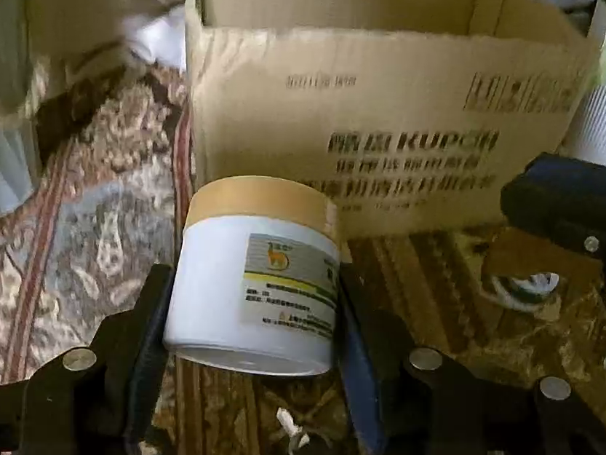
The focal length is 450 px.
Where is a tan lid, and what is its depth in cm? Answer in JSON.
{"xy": [249, 195], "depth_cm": 10.1}
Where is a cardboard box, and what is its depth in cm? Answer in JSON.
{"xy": [399, 84], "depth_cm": 20.1}
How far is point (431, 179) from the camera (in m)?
0.249
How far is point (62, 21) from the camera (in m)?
0.364
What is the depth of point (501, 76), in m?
0.201
